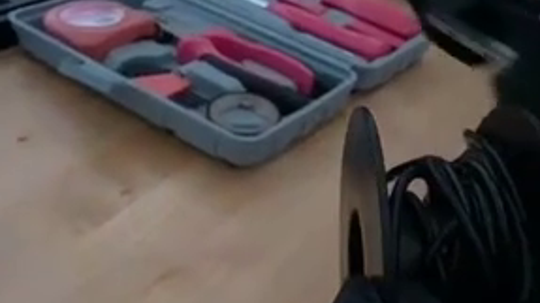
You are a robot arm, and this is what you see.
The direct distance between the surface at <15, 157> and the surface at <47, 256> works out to 8 cm.
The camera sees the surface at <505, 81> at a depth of 21 cm.
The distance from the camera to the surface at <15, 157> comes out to 33 cm.
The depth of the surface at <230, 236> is 30 cm.
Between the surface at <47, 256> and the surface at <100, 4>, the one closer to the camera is the surface at <47, 256>.
